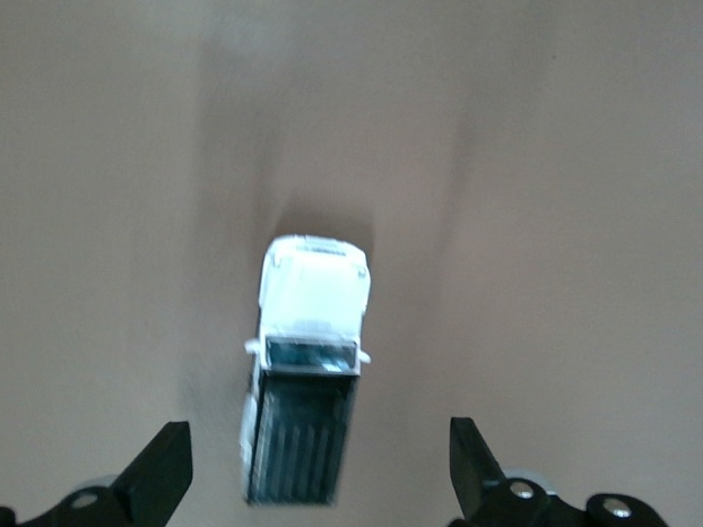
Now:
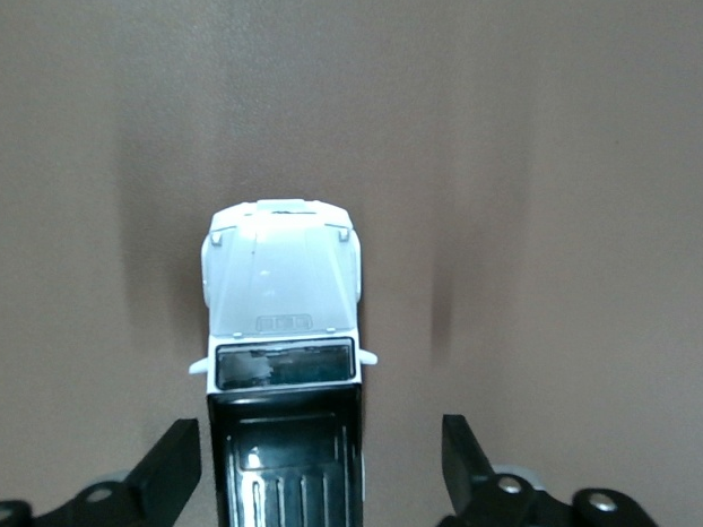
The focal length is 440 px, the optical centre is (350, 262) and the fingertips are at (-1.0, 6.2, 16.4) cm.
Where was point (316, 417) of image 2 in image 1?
[326, 390]
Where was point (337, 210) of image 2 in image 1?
[358, 253]
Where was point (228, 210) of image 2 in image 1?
[284, 241]
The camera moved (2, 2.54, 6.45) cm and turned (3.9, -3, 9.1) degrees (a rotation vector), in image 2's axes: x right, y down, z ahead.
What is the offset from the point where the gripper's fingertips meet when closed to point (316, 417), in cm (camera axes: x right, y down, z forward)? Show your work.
In image 1: (326, 390)
Lens distortion: small
Without the rotation = (326, 390) rotated by (-3.9, 3, -9.1) degrees = (372, 423)
Parallax in x = 372 - 316 = 56 px
Pixels from centre = 372 - 350 = 22 px
Depth = (focal length * move right - pixels from centre * move ahead) / parallax = (440 * 2 - 22 * 6.45) / 56 = (880 - 141.9) / 56 = 738.1 / 56 = 13.2 cm
Right of the camera = (x - centre x) * depth / focal length = (316 - 350) * 13.2 / 440 = -1.0 cm
Down from the camera = (y - centre y) * depth / focal length = (417 - 262) * 13.2 / 440 = 4.7 cm
Offset = (right, down, depth) - fingertips = (-1.0, 4.7, 13.2) - (-1.0, 6.2, 16.4) = (0.0, -1.5, -3.2) cm
If I closed now, would that point be between the fingertips? no
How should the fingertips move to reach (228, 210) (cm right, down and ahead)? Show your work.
In image 1: (284, 241)
Lens distortion: small
Without the rotation = (284, 241) rotated by (-3.9, 3, -9.1) degrees = (307, 280)
Parallax in x = 307 - 228 = 79 px
Pixels from centre = 307 - 350 = -43 px
Depth = (focal length * move right - pixels from centre * move ahead) / parallax = (440 * 2 - (-43) * 6.45) / 79 = (880 - (-277.35)) / 79 = 1157.35 / 79 = 14.6 cm
Right of the camera = (x - centre x) * depth / focal length = (228 - 350) * 14.6 / 440 = -4.0 cm
Down from the camera = (y - centre y) * depth / focal length = (210 - 262) * 14.6 / 440 = -1.7 cm
Offset = (right, down, depth) - fingertips = (-4.0, -1.7, 14.6) - (-1.0, 6.2, 16.4) = (-3.0, -7.9, -1.8) cm
If I closed now, would that point be between the fingertips? no
